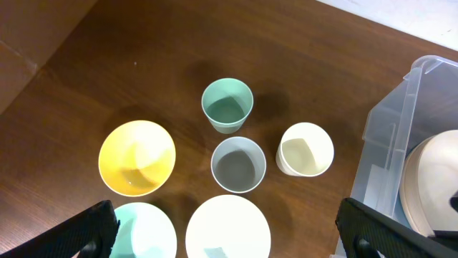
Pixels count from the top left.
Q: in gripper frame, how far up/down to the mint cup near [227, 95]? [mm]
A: Go 52 mm down.
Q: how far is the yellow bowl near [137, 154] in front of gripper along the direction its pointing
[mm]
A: 273 mm or so.
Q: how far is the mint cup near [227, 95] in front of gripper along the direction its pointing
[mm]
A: 314 mm or so.
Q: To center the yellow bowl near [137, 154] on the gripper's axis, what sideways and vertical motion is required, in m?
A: You'd move 0.160 m left and 0.144 m down.
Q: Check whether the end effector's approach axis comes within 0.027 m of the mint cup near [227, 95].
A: no
